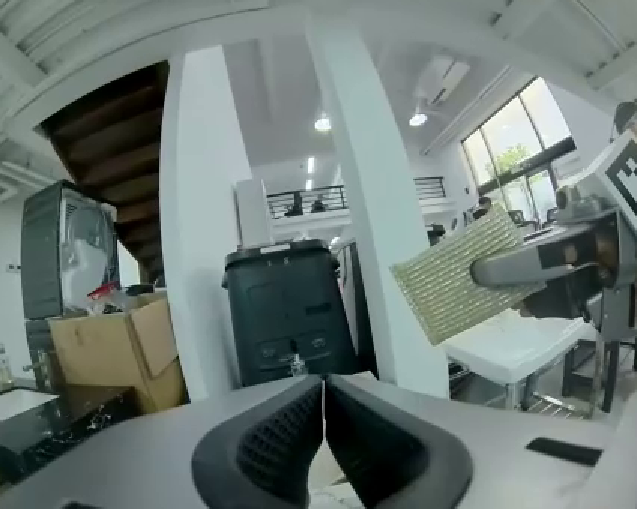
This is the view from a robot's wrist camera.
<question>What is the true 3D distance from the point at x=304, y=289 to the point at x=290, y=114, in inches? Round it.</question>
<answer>~188 inches</answer>
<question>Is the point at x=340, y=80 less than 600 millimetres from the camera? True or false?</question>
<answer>false</answer>
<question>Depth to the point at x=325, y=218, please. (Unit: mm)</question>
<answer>5823 millimetres from the camera.</answer>
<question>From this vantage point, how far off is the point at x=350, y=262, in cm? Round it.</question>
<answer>It's about 148 centimetres away.</answer>
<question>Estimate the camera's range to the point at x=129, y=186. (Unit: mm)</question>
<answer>Roughly 1897 millimetres from the viewpoint.</answer>
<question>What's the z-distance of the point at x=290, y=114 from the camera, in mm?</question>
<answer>The point at x=290, y=114 sits about 4555 millimetres away.</answer>
